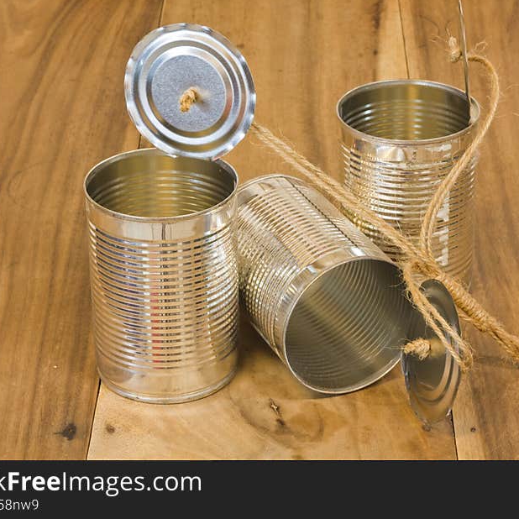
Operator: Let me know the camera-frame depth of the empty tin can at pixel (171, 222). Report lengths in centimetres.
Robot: 79.6 centimeters
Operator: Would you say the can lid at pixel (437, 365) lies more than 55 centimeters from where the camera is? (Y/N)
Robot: Y
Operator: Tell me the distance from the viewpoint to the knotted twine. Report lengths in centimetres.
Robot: 82.5 centimeters
